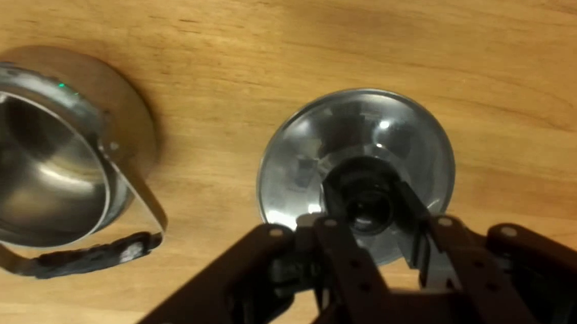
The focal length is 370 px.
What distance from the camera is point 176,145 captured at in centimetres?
27.5

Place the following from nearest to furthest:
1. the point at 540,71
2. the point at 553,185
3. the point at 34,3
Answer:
the point at 34,3 → the point at 540,71 → the point at 553,185

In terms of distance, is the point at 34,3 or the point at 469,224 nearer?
the point at 34,3

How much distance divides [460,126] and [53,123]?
286 millimetres

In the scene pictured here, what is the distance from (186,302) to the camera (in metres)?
0.09

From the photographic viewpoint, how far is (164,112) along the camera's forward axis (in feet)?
0.86

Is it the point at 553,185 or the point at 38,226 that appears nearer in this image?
the point at 38,226

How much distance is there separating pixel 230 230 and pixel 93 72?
15.4 centimetres

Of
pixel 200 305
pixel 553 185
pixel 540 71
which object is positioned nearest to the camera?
pixel 200 305

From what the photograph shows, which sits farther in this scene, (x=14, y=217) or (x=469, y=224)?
(x=469, y=224)

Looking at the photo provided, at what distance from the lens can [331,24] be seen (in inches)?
9.31

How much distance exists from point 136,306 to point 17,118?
7.74 inches

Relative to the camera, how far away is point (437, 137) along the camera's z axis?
172 mm

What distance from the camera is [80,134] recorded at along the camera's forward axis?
193 mm

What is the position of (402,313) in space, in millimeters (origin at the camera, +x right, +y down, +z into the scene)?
(24, 32, 79)

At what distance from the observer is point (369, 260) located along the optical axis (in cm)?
9.9

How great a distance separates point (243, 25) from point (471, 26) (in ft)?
0.47

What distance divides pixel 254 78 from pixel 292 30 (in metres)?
0.04

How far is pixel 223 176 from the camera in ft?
0.94

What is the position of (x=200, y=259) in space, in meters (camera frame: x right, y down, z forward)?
(-0.077, 0.085, 0.327)

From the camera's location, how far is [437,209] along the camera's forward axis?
18.4 cm

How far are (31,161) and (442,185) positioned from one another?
0.27 m

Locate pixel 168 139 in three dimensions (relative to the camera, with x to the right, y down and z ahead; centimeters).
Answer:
(-8.6, -1.6, 27.3)
